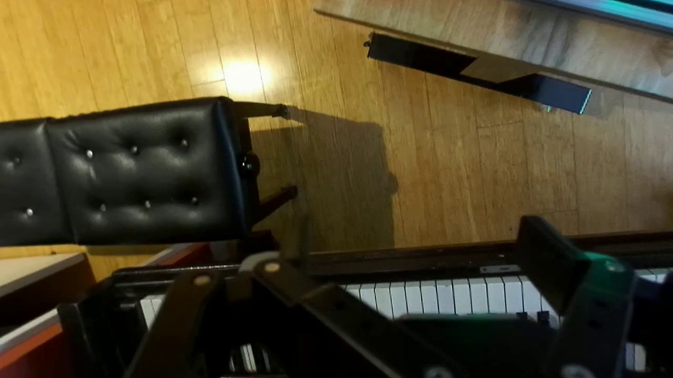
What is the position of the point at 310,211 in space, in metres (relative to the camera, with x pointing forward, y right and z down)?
(1.396, -0.103, 0.079)

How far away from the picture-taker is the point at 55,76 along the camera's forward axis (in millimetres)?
1553

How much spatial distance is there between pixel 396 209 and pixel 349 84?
452 millimetres

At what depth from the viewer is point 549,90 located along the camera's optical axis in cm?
105.1

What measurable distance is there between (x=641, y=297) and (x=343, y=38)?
128.3cm

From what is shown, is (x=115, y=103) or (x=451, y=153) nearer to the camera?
(x=451, y=153)

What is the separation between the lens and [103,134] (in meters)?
1.002

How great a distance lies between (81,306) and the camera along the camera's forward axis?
2.150ft

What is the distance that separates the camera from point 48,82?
1.564m

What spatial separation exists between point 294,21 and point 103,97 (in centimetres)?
83.1

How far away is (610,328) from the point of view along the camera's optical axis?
0.084 metres

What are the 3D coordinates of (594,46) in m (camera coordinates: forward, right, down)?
(0.490, 0.325, -0.183)

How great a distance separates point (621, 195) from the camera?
3.841 feet

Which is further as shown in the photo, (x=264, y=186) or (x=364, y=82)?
(x=264, y=186)

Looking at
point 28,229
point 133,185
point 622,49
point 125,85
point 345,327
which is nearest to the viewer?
point 345,327

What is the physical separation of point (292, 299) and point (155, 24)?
161.5cm

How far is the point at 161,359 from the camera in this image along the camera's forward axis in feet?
0.265

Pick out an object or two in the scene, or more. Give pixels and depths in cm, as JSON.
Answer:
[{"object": "bench", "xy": [148, 173], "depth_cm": 97.7}]
